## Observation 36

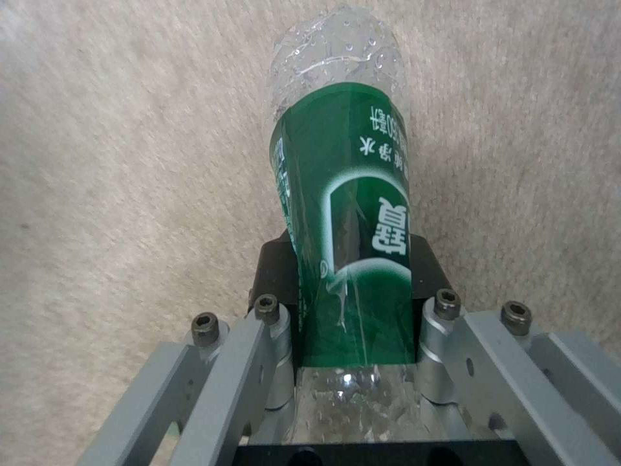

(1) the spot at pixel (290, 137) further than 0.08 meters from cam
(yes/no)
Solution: Yes.
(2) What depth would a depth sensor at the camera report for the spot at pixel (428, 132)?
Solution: 0.153 meters.
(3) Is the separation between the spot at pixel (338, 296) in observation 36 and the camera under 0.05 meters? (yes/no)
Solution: No.
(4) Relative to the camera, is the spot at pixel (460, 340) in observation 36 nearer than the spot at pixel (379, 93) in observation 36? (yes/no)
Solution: Yes.
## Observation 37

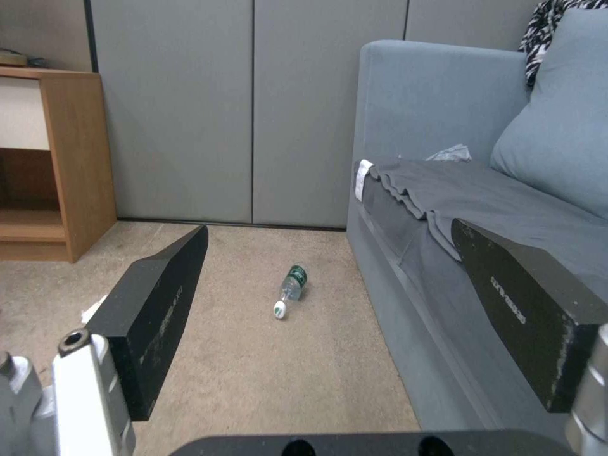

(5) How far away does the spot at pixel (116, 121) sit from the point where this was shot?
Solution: 1.087 meters.
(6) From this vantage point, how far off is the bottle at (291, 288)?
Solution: 0.880 meters.
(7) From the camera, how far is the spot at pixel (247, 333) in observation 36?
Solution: 0.081 meters.
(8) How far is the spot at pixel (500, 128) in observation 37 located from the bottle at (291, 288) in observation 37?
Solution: 0.729 meters.
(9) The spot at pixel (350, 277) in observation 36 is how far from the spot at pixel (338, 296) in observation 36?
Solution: 0.005 meters.
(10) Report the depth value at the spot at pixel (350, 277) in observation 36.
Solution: 0.093 meters.
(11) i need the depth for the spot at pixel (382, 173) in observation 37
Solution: 0.745 meters.
